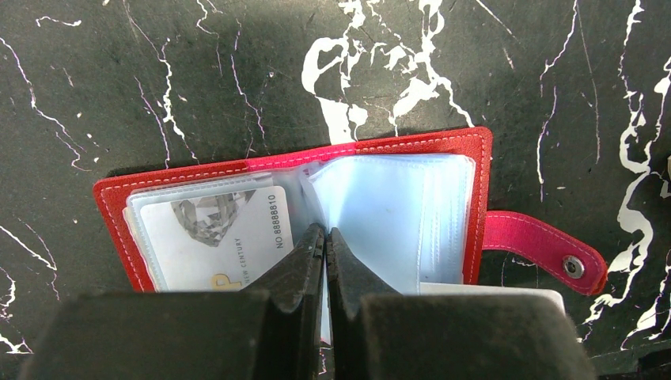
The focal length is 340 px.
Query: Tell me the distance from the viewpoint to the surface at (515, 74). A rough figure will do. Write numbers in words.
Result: fourteen centimetres
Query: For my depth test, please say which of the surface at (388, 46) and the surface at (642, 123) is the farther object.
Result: the surface at (642, 123)
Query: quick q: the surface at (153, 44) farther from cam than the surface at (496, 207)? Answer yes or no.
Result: no
